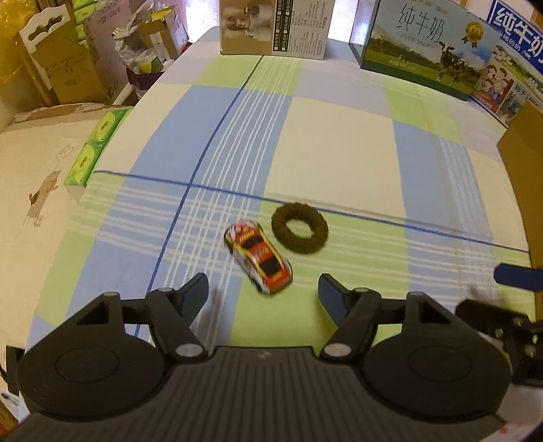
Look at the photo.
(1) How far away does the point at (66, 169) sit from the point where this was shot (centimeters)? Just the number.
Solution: 58.9
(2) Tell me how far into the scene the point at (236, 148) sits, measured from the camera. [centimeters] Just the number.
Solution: 26.3
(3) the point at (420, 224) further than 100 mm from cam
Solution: Yep
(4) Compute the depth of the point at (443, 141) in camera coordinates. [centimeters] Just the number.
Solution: 29.7
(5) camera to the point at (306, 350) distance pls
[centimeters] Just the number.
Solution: 6.1
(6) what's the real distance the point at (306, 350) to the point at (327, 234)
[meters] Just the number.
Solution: 0.159
